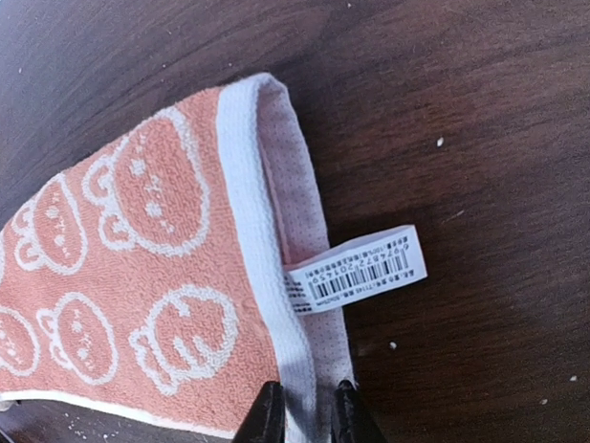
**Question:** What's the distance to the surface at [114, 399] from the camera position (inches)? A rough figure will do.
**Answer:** I'd estimate 5 in.

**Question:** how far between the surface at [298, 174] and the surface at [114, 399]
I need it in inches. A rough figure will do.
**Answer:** Just about 6 in.

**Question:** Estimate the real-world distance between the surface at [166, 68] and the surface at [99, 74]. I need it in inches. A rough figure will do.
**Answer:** 2 in

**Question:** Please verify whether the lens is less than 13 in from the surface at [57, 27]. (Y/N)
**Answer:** Y

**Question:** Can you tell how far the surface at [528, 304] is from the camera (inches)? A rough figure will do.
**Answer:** Estimated at 3 in.

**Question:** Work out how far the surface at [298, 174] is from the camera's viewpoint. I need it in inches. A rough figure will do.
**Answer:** That's 4 in.

